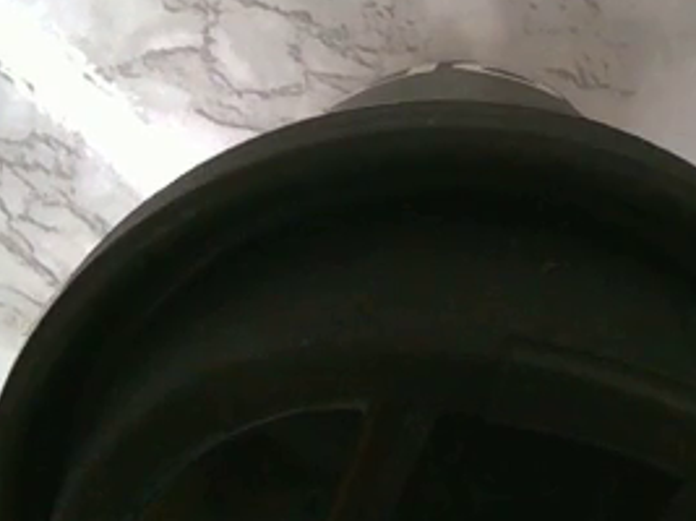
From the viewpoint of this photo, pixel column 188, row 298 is 3.6 inches away.
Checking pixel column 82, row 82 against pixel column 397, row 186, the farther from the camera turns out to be pixel column 82, row 82.
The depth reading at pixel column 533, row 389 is 3.0 inches.
